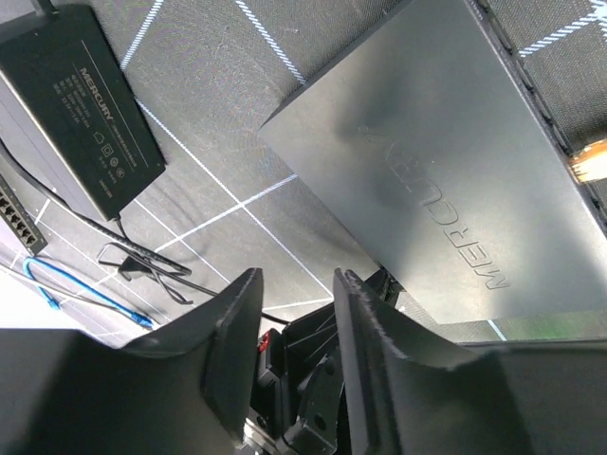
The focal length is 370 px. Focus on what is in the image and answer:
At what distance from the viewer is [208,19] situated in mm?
171

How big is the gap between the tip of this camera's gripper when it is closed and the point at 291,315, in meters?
0.221

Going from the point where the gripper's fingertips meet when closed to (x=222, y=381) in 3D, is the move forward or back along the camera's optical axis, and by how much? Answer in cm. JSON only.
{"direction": "back", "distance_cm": 7.6}

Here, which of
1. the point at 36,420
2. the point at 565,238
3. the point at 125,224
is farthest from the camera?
the point at 125,224

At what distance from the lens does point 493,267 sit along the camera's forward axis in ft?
0.581

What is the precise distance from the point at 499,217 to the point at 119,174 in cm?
21.2

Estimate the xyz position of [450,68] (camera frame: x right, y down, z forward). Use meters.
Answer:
(0.049, -0.053, 0.124)

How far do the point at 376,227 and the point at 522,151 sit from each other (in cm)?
7.6

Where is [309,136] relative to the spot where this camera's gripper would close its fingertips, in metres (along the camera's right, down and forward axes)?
(0.005, -0.059, 0.016)

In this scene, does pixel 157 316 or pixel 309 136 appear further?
pixel 157 316

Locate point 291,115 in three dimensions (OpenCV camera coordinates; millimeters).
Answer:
(-6, -49, 162)

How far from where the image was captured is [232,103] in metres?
0.201

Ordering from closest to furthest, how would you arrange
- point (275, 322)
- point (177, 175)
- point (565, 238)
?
point (565, 238)
point (177, 175)
point (275, 322)

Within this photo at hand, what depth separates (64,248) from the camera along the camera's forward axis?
0.485 m

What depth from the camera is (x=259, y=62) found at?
0.579 feet

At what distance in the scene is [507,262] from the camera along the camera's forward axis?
6.74 inches

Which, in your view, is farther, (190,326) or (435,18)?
(435,18)

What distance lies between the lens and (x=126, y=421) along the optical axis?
0.042 meters

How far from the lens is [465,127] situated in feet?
0.445

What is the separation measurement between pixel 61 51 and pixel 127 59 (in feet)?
0.109

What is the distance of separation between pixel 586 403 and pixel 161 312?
0.538 metres

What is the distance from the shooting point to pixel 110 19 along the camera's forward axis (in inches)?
7.57

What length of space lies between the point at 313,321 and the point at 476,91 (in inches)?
6.69

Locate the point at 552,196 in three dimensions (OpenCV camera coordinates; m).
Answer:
(0.095, -0.012, 0.141)

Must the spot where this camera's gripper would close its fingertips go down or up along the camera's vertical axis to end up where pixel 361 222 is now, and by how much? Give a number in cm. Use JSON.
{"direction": "up", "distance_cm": 2.0}

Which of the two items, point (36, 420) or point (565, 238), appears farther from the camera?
point (565, 238)

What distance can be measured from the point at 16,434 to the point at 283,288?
0.300m
